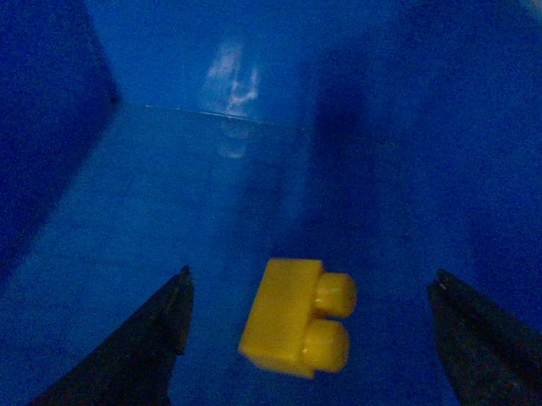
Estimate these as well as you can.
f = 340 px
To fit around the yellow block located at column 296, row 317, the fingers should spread 5.6 cm.
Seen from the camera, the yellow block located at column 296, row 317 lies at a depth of 18.8 cm.
